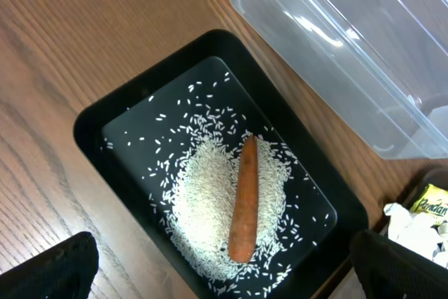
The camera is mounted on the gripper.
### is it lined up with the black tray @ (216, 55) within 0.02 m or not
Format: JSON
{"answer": false}

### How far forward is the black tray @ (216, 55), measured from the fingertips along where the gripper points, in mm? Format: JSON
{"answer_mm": 250}

